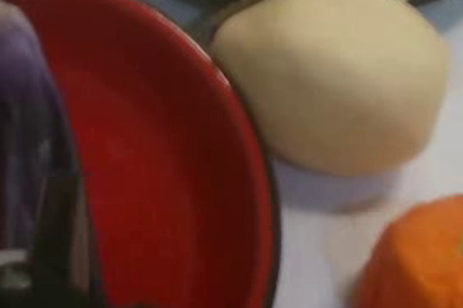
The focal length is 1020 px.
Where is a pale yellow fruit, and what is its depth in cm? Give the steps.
Location: (339, 66)
Edge pixels: (258, 125), (429, 22)
Apparent span = √((429 − 258)² + (125 − 22)²) = 200 px
Physical span ≈ 7.6 cm
Depth = focal length × physical span ÷ apparent span = 1020 × 7.6 ÷ 200 = 38.8 cm
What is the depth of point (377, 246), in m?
0.356
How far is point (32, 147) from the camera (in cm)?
37.1
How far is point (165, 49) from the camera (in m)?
0.413
